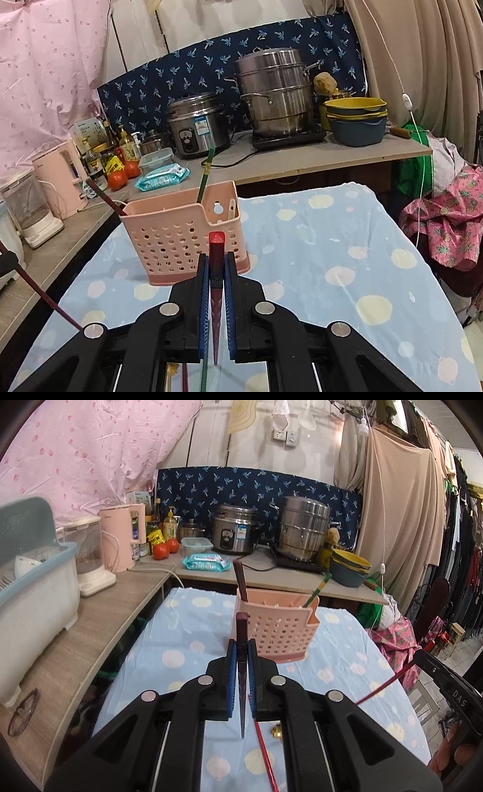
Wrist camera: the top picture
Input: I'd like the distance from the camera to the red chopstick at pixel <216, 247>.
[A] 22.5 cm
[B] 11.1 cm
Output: [B]
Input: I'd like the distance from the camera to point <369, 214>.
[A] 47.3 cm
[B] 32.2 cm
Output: [A]
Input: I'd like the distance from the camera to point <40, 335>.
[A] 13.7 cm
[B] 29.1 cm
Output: [B]
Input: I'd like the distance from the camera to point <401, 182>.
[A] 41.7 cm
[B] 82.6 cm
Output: [B]
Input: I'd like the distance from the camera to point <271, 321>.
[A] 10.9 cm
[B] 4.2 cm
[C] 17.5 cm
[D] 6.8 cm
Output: [D]
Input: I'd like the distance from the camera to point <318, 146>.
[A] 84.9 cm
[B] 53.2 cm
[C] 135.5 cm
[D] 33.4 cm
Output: [A]
